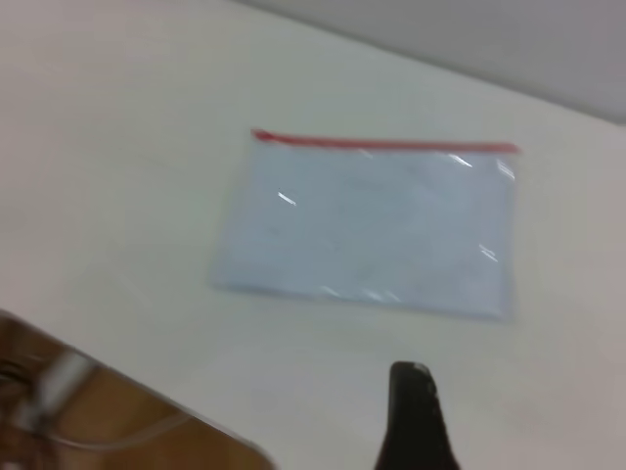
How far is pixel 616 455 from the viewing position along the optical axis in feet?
1.724

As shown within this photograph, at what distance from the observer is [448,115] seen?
76.6cm

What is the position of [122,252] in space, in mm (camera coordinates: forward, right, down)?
(655, -203, 13)

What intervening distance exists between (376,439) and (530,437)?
13.8 centimetres

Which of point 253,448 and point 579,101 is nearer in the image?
point 253,448

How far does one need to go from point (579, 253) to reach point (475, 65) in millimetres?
308

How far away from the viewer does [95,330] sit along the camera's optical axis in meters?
0.601

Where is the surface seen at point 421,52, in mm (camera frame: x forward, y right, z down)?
(839, 159, -263)

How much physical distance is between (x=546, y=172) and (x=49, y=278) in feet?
1.880

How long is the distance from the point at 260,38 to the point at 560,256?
50.9cm

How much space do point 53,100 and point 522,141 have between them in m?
0.608

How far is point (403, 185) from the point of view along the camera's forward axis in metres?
0.700

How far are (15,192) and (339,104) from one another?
0.412 m

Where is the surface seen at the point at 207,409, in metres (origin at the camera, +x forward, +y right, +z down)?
(0.552, -0.092, 0.157)

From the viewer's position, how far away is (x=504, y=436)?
1.756 feet

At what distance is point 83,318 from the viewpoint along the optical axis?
609mm

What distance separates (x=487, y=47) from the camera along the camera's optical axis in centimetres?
78.1

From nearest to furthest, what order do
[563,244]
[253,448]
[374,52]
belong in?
[253,448] → [563,244] → [374,52]

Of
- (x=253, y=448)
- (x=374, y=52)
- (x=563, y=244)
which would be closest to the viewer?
(x=253, y=448)

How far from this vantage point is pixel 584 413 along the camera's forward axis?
54.6 cm

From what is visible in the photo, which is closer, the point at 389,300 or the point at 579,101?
the point at 389,300

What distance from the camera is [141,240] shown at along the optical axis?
66.3 cm

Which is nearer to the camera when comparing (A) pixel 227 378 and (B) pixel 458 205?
(A) pixel 227 378
